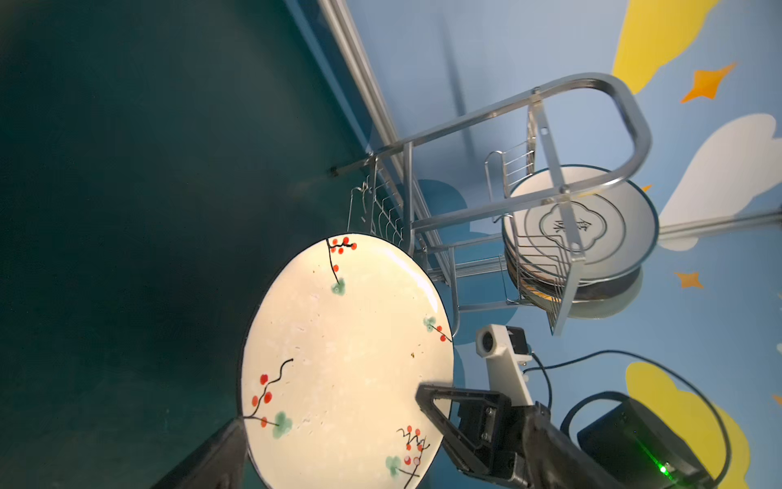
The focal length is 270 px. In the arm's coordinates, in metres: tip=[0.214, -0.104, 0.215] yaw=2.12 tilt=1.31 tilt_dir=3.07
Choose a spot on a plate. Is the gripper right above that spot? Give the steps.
Plate: pixel (348, 335)
Going straight down, the gripper lands at: (91, 420)
Error right in the picture: about 0.083 m
Error up in the picture: about 0.051 m
Picture right, in the arm's axes = (cos(yaw), sin(yaw)) = (cos(2.12), sin(2.12)) = (-0.522, 0.853)
Picture up, in the arm's axes = (-sin(yaw), cos(yaw)) = (-0.853, -0.522)
Move = error right * picture right + error up * picture up = 0.083 * (-0.522, 0.853) + 0.051 * (-0.853, -0.522) = (-0.087, 0.044) m
New position = tip + move = (0.214, -0.104) + (-0.087, 0.044) = (0.127, -0.060) m
Length of the move = sqrt((-0.087)^2 + 0.044^2) = 0.097 m
Lined up (within 0.02 m)? 0.097 >= 0.02, so no
